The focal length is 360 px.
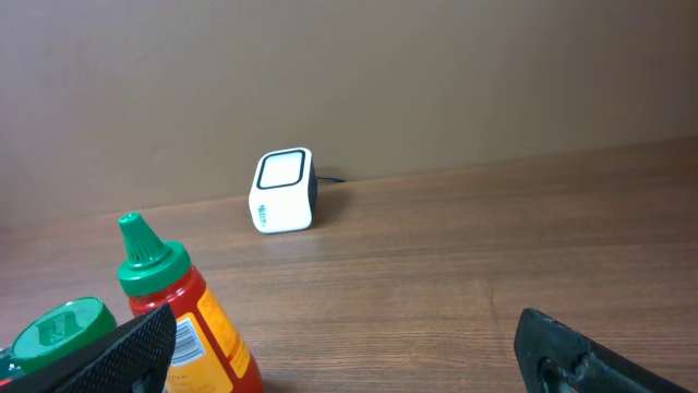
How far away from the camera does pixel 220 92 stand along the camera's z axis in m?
0.59

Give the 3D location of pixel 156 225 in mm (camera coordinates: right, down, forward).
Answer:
(-339, 53, 631)

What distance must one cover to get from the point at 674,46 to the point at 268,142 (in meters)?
0.62

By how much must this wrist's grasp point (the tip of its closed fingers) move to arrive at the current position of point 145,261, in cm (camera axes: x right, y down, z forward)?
(-11.6, 0.3, 10.9)

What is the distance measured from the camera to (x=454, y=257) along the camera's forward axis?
39.9 centimetres

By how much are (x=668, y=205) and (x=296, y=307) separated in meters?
0.44

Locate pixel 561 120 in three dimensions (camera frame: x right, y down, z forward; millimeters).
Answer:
(339, -118, 552)

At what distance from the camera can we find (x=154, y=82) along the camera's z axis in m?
0.59

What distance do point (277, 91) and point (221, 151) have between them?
15.6cm

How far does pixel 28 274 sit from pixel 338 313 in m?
0.54

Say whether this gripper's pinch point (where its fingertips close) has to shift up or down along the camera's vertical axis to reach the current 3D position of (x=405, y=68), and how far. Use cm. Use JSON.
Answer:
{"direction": "up", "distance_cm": 23.0}

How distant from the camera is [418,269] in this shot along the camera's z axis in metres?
0.39

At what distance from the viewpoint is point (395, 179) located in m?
0.61

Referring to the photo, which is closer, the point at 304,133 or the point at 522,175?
the point at 522,175

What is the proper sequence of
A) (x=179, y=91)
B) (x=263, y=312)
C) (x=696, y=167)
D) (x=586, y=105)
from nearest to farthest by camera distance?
(x=263, y=312) < (x=696, y=167) < (x=586, y=105) < (x=179, y=91)

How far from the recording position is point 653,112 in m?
0.53

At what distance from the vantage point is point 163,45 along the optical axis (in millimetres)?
563

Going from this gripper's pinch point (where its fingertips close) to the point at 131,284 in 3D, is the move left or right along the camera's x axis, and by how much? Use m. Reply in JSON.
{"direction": "left", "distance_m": 0.123}

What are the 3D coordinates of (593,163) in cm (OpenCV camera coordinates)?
(37.3, -4.9, 52.6)

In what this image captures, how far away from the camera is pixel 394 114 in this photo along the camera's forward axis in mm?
576

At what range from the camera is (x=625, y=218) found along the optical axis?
0.40 m

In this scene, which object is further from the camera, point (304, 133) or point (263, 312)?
point (304, 133)

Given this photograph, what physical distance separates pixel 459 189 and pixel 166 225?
0.50 metres

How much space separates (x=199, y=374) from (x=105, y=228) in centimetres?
56.6

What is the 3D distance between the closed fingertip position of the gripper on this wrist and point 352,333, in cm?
25.1

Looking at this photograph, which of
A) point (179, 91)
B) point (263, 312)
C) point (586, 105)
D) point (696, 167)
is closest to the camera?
point (263, 312)
